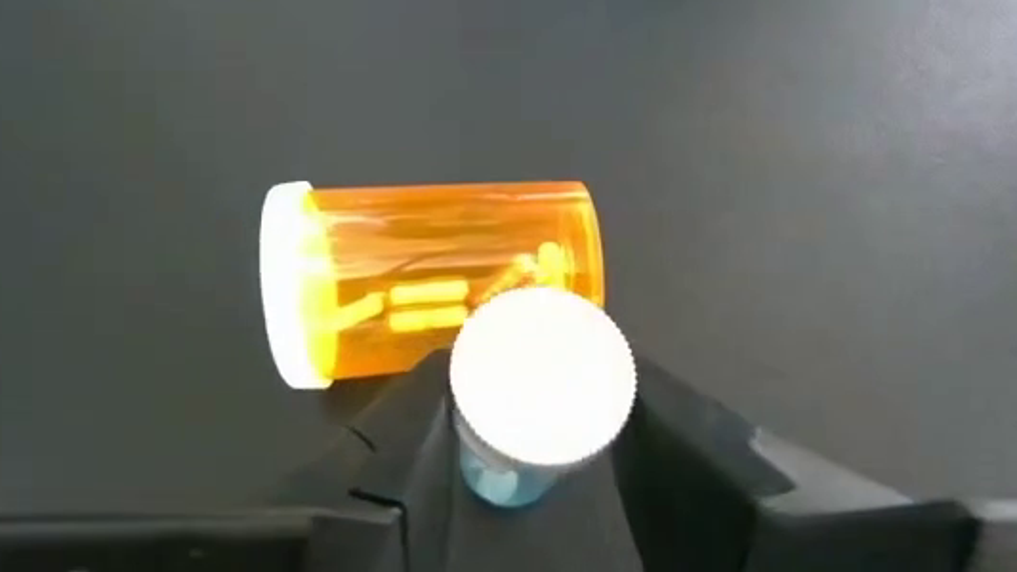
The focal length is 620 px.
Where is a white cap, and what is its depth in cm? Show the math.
Position in the image: (544, 380)
Edges: (451, 376), (634, 376)
Span in pixels = 634 - 451 = 183 px
Physical span: about 2.6 cm
Depth = focal length * physical span / span in pixels = 620 * 2.6 / 183 = 8.8 cm
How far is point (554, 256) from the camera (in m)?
0.14
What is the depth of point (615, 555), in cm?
13.3
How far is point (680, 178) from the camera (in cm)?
17.7
